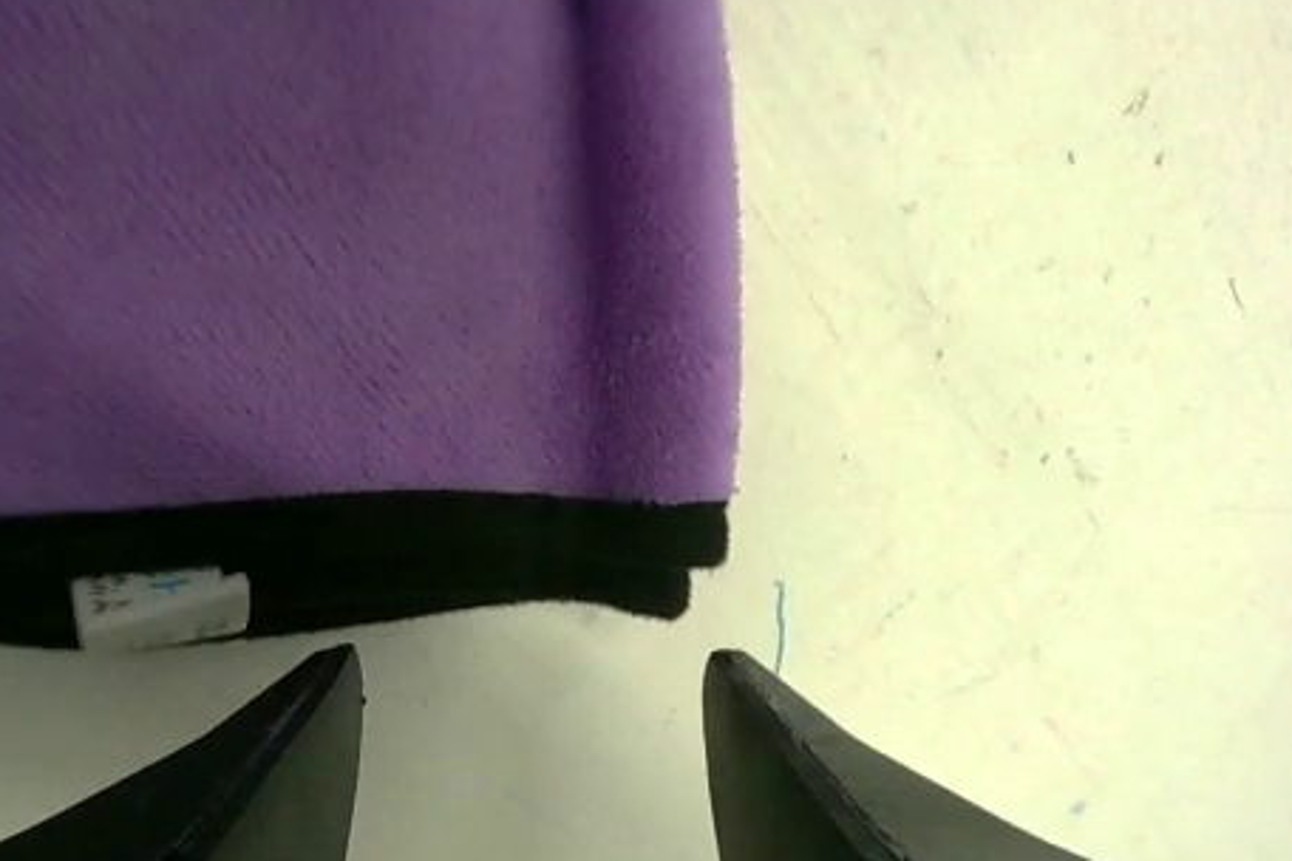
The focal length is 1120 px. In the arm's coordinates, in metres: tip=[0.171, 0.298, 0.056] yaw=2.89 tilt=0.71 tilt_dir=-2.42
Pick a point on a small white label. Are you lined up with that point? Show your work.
Small white label: pixel (126, 613)
Where the gripper would land if lowered straight down: (452, 608)
Offset right in the picture ≈ -0.048 m
Offset up in the picture ≈ 0.006 m
Picture right, in the arm's axes = (cos(yaw), sin(yaw)) = (cos(2.89), sin(2.89)) = (-0.969, 0.249)
Picture up, in the arm's axes = (-sin(yaw), cos(yaw)) = (-0.249, -0.969)
Move = offset right × picture right + offset up × picture up = -0.048 × (-0.969, 0.249) + 0.006 × (-0.249, -0.969) = (0.045, -0.018) m
Goal = tip + move = (0.171, 0.298) + (0.045, -0.018) = (0.216, 0.280) m
Distance to move = √(0.045² + (-0.018)²) = 0.048 m
Lined up (within 0.02 m)? 0.048 ≥ 0.02, so no
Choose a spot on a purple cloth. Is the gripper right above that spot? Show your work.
Purple cloth: pixel (219, 174)
Where the gripper would land if lowered straight down: (452, 608)
Offset right in the picture ≈ -0.031 m
Offset up in the picture ≈ 0.064 m
Picture right, in the arm's axes = (cos(yaw), sin(yaw)) = (cos(2.89), sin(2.89)) = (-0.969, 0.249)
Picture up, in the arm's axes = (-sin(yaw), cos(yaw)) = (-0.249, -0.969)
Move = offset right × picture right + offset up × picture up = -0.031 × (-0.969, 0.249) + 0.064 × (-0.249, -0.969) = (0.014, -0.070) m
Goal = tip + move = (0.171, 0.298) + (0.014, -0.070) = (0.185, 0.228) m
Distance to move = √(0.014² + (-0.070)²) = 0.071 m
Lined up (within 0.02 m)? 0.071 ≥ 0.02, so no
